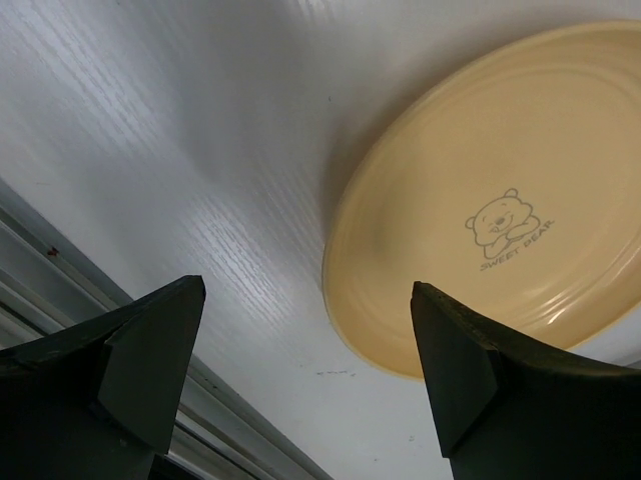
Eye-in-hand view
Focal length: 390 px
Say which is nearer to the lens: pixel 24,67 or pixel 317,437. Pixel 24,67.
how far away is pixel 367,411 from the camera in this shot Roughly 29.6 cm.
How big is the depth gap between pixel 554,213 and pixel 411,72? Roughly 5.2 cm.
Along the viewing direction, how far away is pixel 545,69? Roughly 16.2 cm.
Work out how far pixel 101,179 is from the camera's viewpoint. Roughly 16.3 cm.
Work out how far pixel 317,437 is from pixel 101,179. Roughly 24.8 cm.
